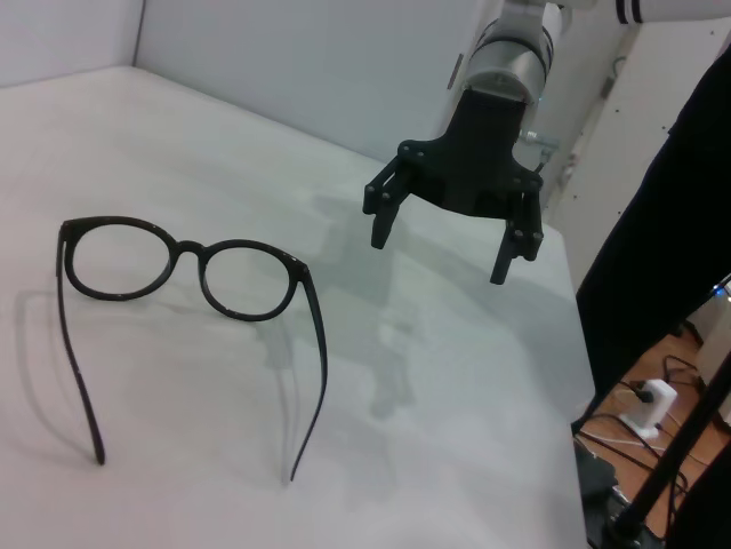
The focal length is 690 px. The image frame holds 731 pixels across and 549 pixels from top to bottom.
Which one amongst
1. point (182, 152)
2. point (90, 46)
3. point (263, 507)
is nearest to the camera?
point (263, 507)

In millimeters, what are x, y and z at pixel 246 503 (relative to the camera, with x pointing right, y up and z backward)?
(-51, -103, -320)

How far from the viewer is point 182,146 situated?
70.4cm

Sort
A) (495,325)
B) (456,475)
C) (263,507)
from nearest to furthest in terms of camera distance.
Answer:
(263,507)
(456,475)
(495,325)

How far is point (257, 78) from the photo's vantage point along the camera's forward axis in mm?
874

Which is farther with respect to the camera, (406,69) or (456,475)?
(406,69)

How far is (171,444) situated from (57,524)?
6.8 centimetres

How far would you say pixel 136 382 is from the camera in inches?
14.54

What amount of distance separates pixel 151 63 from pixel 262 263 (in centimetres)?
48.5

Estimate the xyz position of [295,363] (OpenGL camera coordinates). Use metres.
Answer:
(-0.039, -0.053, -0.432)

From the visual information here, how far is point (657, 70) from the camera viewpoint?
71.88 inches

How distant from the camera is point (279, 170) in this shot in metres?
0.733

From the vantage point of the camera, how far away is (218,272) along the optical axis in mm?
500

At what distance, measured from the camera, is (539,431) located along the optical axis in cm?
45.0

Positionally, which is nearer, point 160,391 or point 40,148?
point 160,391

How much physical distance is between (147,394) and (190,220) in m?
0.225

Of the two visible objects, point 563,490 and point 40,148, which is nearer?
point 563,490

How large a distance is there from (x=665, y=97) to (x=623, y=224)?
0.811 m

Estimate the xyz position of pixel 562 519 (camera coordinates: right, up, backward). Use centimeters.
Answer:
(11.1, -13.1, -38.1)

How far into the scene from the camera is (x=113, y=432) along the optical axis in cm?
33.3

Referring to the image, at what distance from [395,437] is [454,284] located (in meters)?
0.243

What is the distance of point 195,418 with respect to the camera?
0.360m

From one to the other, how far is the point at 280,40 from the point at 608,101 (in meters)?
1.321
